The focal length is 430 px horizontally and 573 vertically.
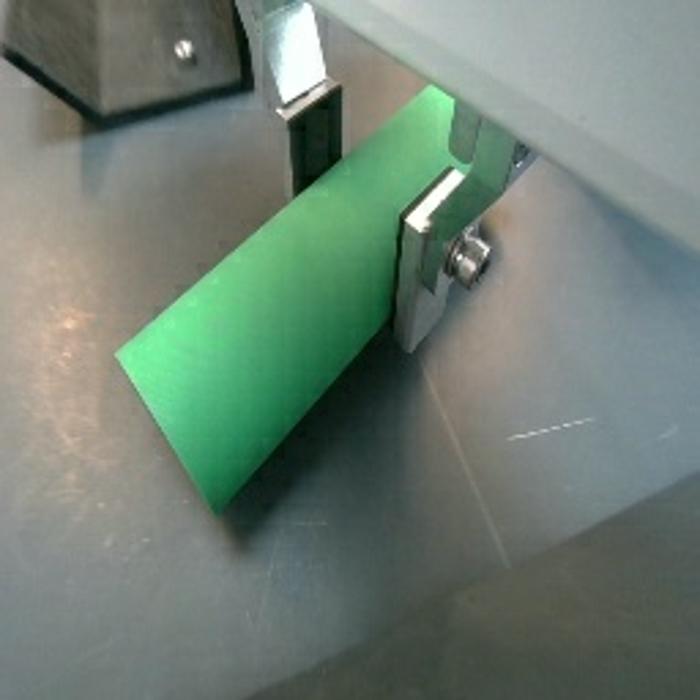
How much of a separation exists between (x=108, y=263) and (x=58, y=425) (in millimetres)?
55

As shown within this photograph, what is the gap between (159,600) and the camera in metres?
0.116

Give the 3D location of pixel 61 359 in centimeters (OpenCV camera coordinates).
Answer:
(-10.1, 0.3, 15.2)

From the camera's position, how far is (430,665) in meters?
0.094

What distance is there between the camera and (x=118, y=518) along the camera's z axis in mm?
127

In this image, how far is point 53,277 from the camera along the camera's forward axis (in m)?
0.170

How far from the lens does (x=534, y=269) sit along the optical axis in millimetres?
169

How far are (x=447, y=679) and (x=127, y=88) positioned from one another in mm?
240

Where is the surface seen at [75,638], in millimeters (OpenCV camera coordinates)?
(-71, 58, 113)

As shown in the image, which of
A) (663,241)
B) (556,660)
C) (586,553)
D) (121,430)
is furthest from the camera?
(663,241)

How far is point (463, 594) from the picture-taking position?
11.0 cm

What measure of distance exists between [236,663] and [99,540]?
50mm

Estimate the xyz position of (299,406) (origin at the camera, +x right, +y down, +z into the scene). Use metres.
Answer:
(-0.013, 0.013, 0.127)

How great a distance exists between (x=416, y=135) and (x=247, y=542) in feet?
0.382

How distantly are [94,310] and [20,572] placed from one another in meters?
0.073

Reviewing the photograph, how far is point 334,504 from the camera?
0.128 meters

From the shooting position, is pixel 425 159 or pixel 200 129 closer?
pixel 425 159

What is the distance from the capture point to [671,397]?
14.3cm

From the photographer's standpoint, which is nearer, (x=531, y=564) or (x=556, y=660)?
(x=556, y=660)

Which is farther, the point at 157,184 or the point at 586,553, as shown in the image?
the point at 157,184

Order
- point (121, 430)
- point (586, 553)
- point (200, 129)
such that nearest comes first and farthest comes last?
point (586, 553)
point (121, 430)
point (200, 129)

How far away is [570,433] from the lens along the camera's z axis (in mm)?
137

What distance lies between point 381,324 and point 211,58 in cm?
16.3
